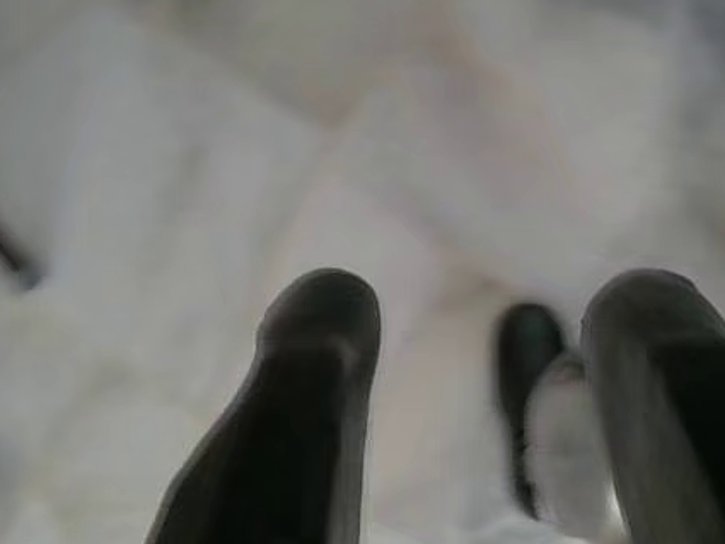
(1) Depth ordering question: the surface at (671, 11) in front of the surface at (625, 476) relative to the camera? Return a boolean.
Solution: false
(2) Find the distance between the surface at (2, 249) and the camera.
Solution: 0.637 meters
(3) What's the camera depth reading for the surface at (403, 425)?
Solution: 0.604 meters
(4) What's the camera's distance to the surface at (307, 289)?
Solution: 0.095 meters
(5) What's the camera's distance to the surface at (314, 125)?
Solution: 0.610 meters
(6) Checking: how far is the surface at (420, 299) from my camera right now?
Solution: 0.603 meters
(7) Give the 3D distance separating the surface at (625, 476) and the surface at (314, 125).
Solution: 0.549 meters
